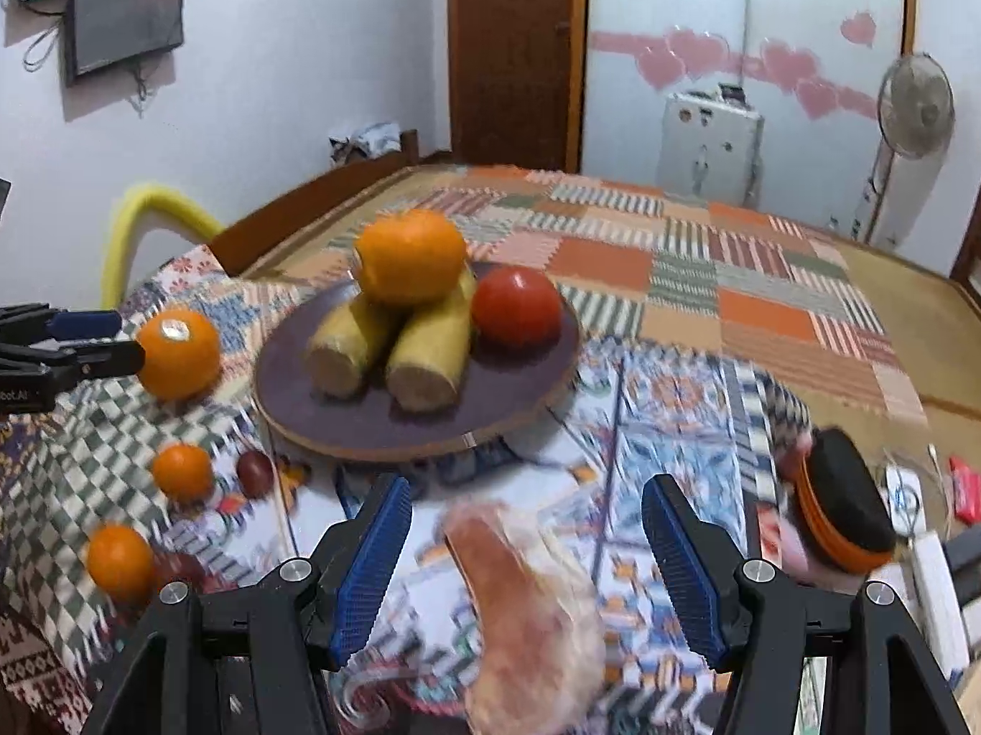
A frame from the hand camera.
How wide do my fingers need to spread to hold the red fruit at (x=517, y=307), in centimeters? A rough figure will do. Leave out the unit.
5
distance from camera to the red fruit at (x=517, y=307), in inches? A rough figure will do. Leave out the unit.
9
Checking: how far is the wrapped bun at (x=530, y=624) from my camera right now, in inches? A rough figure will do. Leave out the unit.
5
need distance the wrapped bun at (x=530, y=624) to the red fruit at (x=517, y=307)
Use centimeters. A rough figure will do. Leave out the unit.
16
